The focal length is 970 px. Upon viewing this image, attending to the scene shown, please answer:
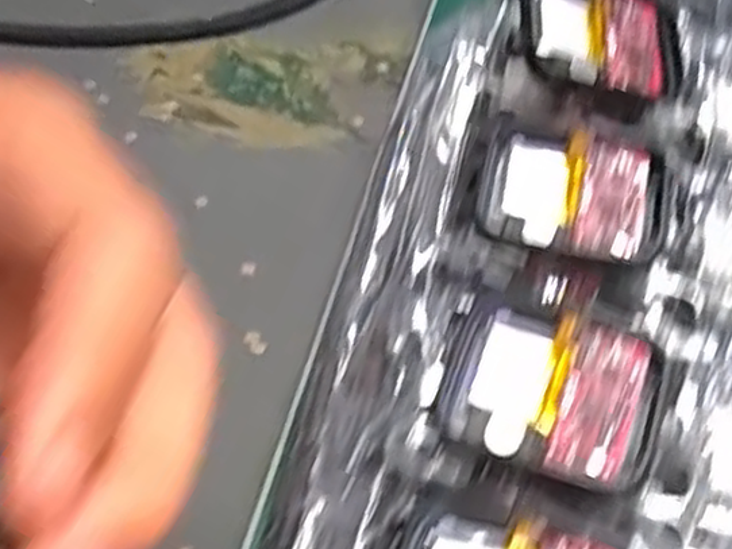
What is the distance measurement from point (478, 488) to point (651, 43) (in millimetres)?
128

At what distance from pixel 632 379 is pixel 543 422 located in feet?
0.067

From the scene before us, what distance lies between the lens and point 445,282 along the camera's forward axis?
0.214 metres

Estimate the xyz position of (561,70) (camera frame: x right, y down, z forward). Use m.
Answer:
(0.048, -0.050, 0.235)

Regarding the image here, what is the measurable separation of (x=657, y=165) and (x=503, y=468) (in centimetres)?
8.5

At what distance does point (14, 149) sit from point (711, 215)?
15.4 cm

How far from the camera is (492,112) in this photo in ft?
0.771

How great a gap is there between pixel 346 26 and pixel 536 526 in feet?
4.195

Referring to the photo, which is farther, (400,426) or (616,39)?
(616,39)

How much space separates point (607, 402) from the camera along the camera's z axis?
194 mm

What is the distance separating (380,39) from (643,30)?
1.156 m

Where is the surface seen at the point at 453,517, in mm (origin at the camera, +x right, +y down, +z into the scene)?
(16, 45, 182)

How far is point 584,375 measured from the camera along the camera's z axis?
0.198 meters

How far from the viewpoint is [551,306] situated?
20.5 cm

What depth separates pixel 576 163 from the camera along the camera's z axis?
227 mm

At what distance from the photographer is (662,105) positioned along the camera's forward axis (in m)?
0.233

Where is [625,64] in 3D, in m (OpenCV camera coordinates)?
(0.066, -0.054, 0.242)

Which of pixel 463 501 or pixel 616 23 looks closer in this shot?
pixel 463 501

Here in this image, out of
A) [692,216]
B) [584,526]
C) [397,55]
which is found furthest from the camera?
[397,55]

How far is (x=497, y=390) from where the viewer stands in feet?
0.649

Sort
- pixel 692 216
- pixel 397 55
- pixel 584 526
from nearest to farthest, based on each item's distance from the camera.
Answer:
pixel 584 526 → pixel 692 216 → pixel 397 55

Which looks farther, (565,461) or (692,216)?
(692,216)

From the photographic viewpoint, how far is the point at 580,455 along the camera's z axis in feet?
0.620
